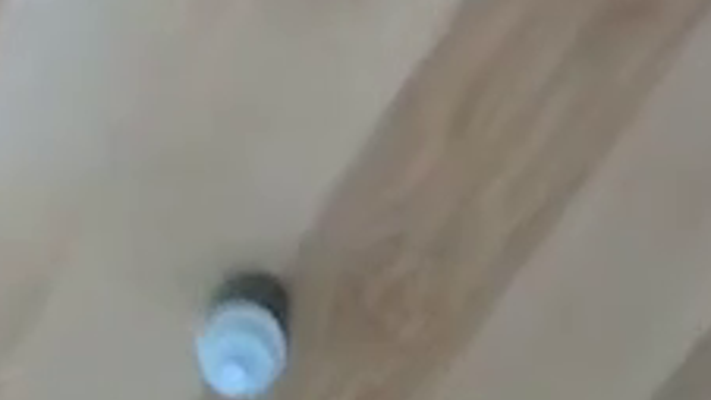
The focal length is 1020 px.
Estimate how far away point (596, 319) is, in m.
0.235
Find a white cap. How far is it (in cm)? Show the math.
Pixel: (243, 341)
Opposite edges: (240, 300), (240, 398)
Size in the image = 398 - 300 = 98 px
True size ≈ 2.1 cm
Distance from the camera = focal length · true size / size in the image = 1020 · 2.1 / 98 = 21.9 cm
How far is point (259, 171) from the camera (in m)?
0.235
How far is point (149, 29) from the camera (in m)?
0.228
